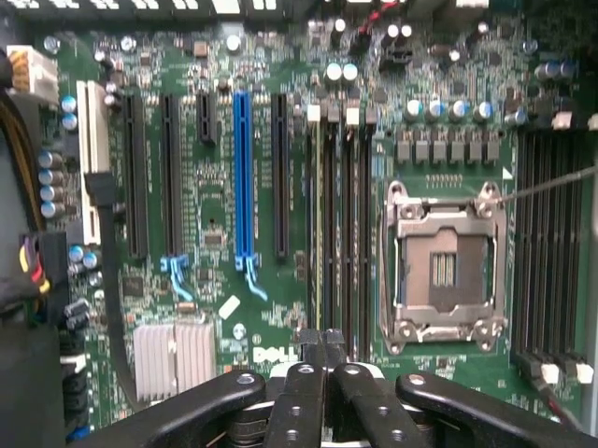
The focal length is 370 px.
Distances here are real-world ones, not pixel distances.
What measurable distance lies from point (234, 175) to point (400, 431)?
0.165 m

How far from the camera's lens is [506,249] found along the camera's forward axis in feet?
0.724

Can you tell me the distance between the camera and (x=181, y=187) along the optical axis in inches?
8.36

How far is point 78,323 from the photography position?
0.209 metres

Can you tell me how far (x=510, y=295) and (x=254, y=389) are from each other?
19.2 cm

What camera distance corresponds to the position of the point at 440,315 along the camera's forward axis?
218 millimetres

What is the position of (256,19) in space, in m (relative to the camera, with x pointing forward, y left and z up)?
(0.206, 0.023, 0.118)

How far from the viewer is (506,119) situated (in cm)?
21.5

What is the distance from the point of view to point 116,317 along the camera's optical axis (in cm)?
21.1

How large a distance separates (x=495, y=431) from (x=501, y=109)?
0.192 m

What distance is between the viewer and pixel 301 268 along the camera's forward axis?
0.217m

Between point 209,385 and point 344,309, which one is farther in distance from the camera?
point 344,309

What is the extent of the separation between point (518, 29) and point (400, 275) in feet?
0.526

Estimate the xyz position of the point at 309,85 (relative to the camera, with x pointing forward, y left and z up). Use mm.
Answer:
(211, -7, 82)

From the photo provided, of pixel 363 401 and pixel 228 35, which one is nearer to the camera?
pixel 363 401

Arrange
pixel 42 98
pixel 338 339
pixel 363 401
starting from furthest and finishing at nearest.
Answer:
1. pixel 42 98
2. pixel 338 339
3. pixel 363 401

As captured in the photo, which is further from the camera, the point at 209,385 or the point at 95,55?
the point at 95,55

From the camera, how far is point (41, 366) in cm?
17.9

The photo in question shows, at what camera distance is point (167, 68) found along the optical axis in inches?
8.18

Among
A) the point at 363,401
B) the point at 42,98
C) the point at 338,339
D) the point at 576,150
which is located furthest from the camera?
the point at 576,150

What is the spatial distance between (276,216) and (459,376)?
0.494 ft

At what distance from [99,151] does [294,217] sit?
113 mm

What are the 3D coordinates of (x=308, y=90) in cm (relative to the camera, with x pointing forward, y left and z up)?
(21.1, -0.6, 8.0)
